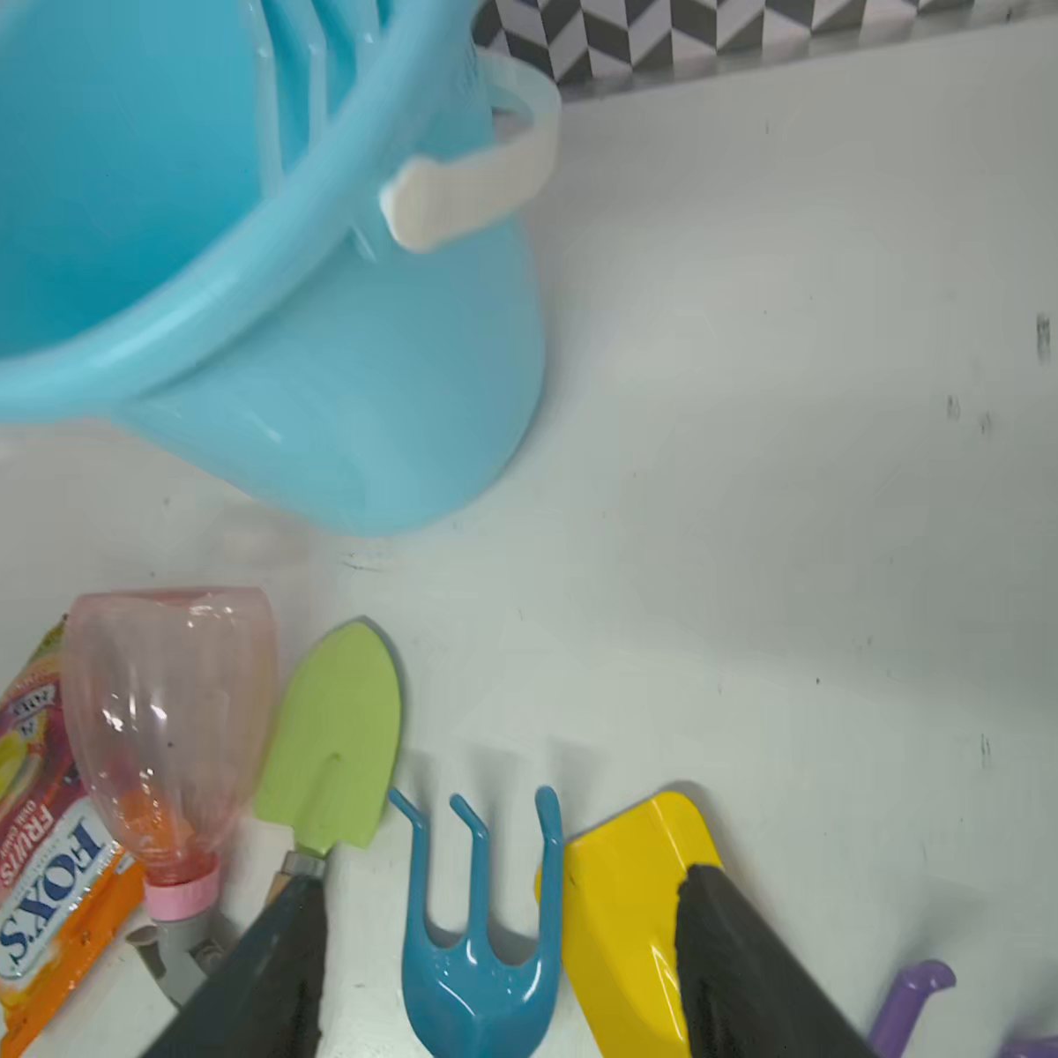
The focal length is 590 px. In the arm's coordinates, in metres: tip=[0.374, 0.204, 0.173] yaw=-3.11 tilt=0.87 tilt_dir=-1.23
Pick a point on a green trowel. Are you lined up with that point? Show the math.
Green trowel: pixel (336, 729)
Spot straight below the gripper: (592, 827)
Offset right in the picture ≈ -0.116 m
Offset up in the picture ≈ 0.037 m
Picture right, in the arm's axes = (cos(yaw), sin(yaw)) = (cos(-3.11), sin(-3.11)) = (-1.000, -0.032)
Picture up, in the arm's axes = (-sin(yaw), cos(yaw)) = (0.032, -1.000)
Move = offset right · picture right + offset up · picture up = -0.116 · (-1.000, -0.032) + 0.037 · (0.032, -1.000) = (0.117, -0.033) m
Goal = tip + move = (0.374, 0.204) + (0.117, -0.033) = (0.491, 0.171) m
Distance to move = √(0.117² + (-0.033)²) = 0.122 m
Lined up (within 0.02 m)? 0.122 ≥ 0.02, so no
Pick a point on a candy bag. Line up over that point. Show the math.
Candy bag: pixel (48, 883)
Spot straight below the gripper: (592, 827)
Offset right in the picture ≈ -0.271 m
Offset up in the picture ≈ -0.030 m
Picture right, in the arm's axes = (cos(yaw), sin(yaw)) = (cos(-3.11), sin(-3.11)) = (-1.000, -0.032)
Picture up, in the arm's axes = (-sin(yaw), cos(yaw)) = (0.032, -1.000)
Move = offset right · picture right + offset up · picture up = -0.271 · (-1.000, -0.032) + (-0.030) · (0.032, -1.000) = (0.270, 0.039) m
Goal = tip + move = (0.374, 0.204) + (0.270, 0.039) = (0.644, 0.243) m
Distance to move = √(0.270² + 0.039²) = 0.273 m
Already lined up (within 0.02 m)? 0.273 ≥ 0.02, so no
